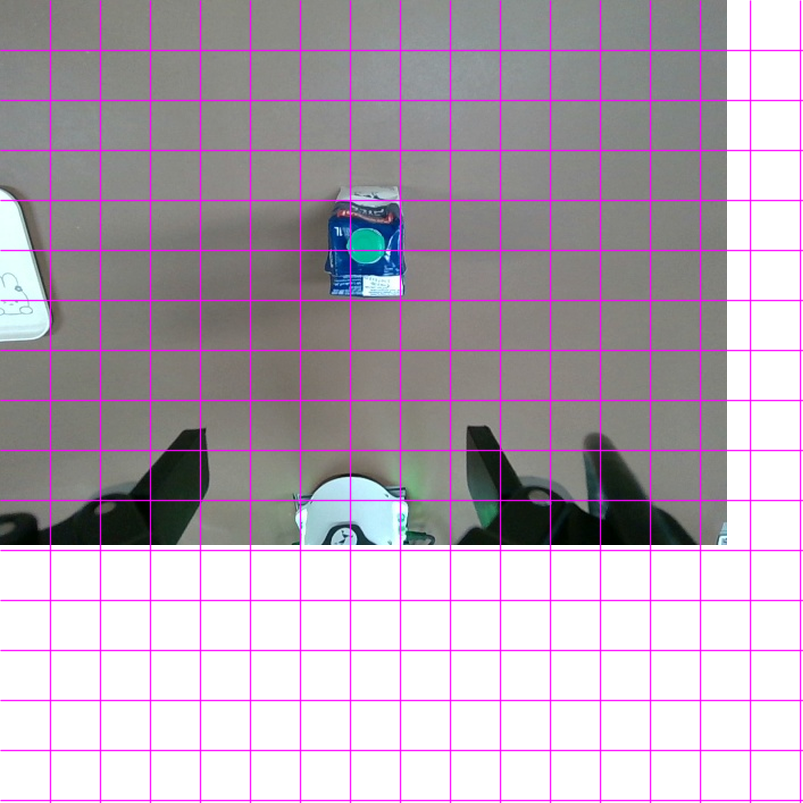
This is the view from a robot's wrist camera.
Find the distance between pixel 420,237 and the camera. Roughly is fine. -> approximately 24 in
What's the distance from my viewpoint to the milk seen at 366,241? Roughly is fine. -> approximately 16 in
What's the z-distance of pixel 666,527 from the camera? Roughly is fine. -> approximately 4 in
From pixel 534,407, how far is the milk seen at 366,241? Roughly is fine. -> approximately 18 in
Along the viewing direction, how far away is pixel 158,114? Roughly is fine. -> approximately 22 in
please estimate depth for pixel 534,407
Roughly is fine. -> approximately 27 in
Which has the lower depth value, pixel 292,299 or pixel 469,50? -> pixel 469,50
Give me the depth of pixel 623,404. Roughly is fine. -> approximately 27 in
